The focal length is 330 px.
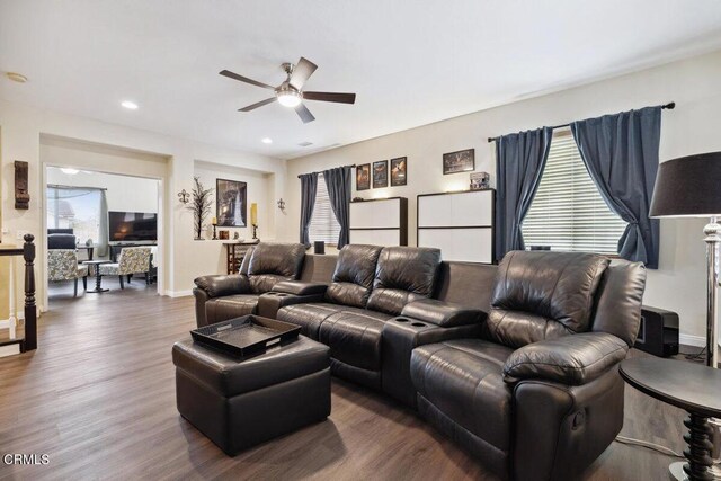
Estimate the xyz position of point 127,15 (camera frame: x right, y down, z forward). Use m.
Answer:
(-1.85, -1.79, 2.63)

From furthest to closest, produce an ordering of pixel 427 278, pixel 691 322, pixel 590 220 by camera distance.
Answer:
pixel 590 220
pixel 691 322
pixel 427 278

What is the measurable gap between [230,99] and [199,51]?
1.16m

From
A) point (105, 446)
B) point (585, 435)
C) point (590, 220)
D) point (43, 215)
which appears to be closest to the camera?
point (585, 435)

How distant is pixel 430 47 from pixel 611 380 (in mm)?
2972

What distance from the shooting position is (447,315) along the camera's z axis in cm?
208

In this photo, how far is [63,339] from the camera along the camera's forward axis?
350 cm

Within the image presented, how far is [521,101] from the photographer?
429 cm

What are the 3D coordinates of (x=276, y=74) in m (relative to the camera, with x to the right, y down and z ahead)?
(-0.93, -1.83, 3.66)

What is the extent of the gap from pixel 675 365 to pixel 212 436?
87.2 inches

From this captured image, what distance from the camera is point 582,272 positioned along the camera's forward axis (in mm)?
1868

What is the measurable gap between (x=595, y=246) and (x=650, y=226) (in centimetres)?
55

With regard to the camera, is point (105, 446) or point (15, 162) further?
point (15, 162)

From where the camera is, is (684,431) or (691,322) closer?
(684,431)

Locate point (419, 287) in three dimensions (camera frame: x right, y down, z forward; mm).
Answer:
(479, 383, 2684)

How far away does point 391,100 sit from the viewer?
4.36m

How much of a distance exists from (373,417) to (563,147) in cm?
382

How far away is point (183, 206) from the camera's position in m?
6.09

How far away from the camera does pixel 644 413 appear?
6.88 ft

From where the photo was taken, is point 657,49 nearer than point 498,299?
No

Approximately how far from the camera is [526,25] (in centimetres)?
277

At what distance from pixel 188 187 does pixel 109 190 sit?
4692 millimetres

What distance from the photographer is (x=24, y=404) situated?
7.03 feet
